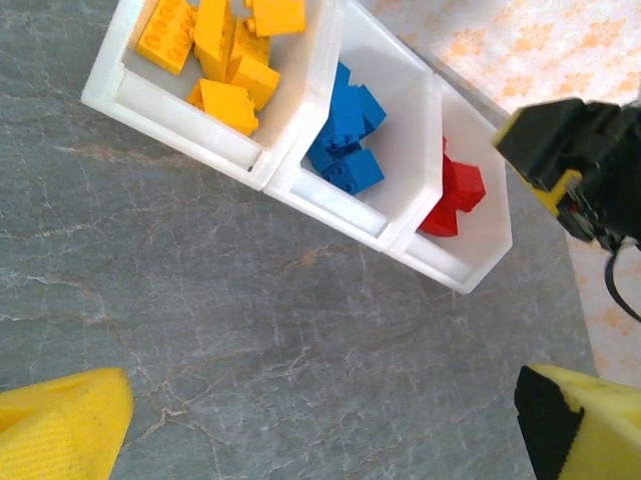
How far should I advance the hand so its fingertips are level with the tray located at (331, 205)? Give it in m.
approx. 0.213 m
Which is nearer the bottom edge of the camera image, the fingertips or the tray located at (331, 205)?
the fingertips
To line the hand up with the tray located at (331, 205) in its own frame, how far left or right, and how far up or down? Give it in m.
0.007 m right, 0.035 m down
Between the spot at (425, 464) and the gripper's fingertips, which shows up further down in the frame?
the spot at (425, 464)
